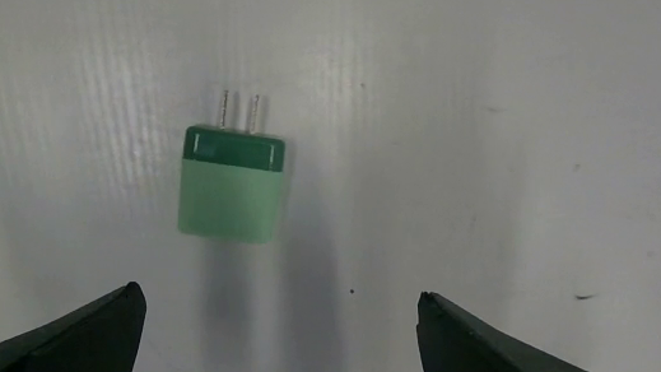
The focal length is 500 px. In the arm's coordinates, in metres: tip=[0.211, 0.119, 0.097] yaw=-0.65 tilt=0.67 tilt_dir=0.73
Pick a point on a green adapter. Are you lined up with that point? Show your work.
Green adapter: at (231, 184)
Where the gripper would land if lowered straight down: (263, 246)
Error right in the picture: about -0.013 m
Error up in the picture: about 0.027 m
Picture right, in the arm's axes = (cos(yaw), sin(yaw)) = (cos(-0.65), sin(-0.65)) = (0.796, -0.605)
Picture up, in the arm's axes = (-sin(yaw), cos(yaw)) = (0.605, 0.796)
Move = error right * picture right + error up * picture up = -0.013 * (0.796, -0.605) + 0.027 * (0.605, 0.796) = (0.006, 0.029) m
Goal = tip + move = (0.211, 0.119) + (0.006, 0.029) = (0.217, 0.148) m
Distance to move = sqrt(0.006^2 + 0.029^2) = 0.030 m
Lined up (within 0.02 m)? 0.030 >= 0.02, so no
